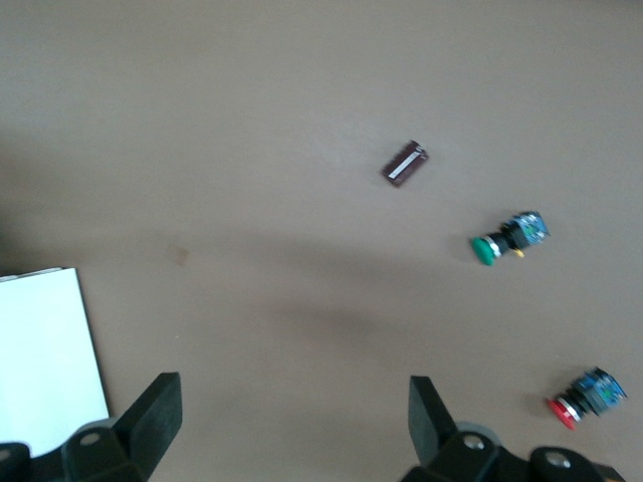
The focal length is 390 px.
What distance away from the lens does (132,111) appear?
1.661ft

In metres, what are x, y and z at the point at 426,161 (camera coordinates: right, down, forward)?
(0.125, -0.100, 0.475)

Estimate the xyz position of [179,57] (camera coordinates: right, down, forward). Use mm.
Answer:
(-184, -236, 492)

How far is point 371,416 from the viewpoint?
1.713 feet

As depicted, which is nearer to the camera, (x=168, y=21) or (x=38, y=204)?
(x=168, y=21)

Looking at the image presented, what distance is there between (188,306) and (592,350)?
525mm

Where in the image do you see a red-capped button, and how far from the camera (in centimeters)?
[578, 399], 47.2 centimeters

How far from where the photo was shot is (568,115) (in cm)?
45.2

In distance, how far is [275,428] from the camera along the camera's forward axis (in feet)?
1.768

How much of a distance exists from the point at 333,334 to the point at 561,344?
0.288m

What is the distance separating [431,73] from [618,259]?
318mm

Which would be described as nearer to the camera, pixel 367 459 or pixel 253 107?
pixel 253 107

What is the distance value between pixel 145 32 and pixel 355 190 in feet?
1.102

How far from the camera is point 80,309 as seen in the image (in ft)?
1.765

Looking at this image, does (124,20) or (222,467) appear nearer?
(124,20)

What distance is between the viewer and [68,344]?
0.512 metres

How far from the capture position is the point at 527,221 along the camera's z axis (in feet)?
1.470

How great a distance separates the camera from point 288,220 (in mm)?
501
